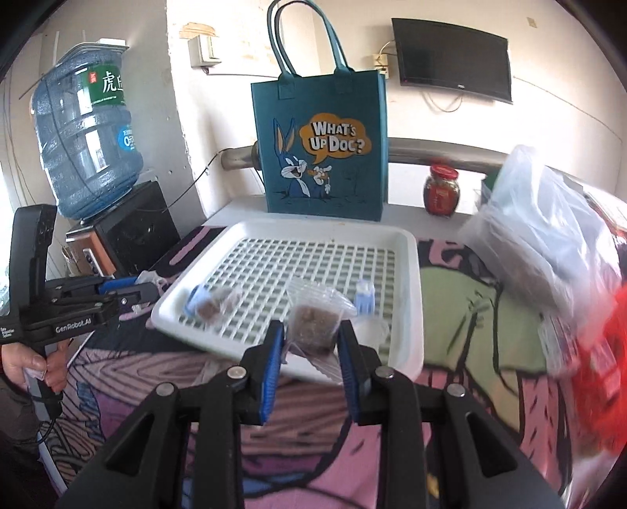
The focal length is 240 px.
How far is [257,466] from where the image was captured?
15.0 cm

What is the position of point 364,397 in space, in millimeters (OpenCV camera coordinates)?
(18, 45, 71)

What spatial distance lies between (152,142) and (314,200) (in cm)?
45.3

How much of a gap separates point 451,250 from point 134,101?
79.5 cm

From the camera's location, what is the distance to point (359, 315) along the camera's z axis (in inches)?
9.87

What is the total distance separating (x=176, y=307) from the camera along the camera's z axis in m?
0.292

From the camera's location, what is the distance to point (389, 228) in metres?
0.357

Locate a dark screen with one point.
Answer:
(452, 58)

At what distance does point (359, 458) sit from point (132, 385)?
26.9 centimetres

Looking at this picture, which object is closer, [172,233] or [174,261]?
[174,261]

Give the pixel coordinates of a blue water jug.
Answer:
(86, 141)

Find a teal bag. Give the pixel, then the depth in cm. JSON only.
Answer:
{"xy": [321, 148], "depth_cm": 43.3}

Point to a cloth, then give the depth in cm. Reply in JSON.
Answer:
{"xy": [470, 313], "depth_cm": 25.0}

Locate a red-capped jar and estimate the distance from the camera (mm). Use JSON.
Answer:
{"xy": [440, 190], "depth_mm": 418}

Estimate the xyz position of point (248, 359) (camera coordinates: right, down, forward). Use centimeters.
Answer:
(-2.5, 3.8, 8.8)

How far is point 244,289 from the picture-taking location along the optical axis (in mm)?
317

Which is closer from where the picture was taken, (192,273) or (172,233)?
(192,273)

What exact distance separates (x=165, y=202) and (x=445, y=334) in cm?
69.9

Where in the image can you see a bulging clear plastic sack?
(548,235)

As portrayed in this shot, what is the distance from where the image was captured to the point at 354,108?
1.177ft

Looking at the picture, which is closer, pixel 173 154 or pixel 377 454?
pixel 377 454

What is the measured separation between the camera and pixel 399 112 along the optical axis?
3.860 feet

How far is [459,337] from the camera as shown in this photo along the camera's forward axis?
0.227 metres
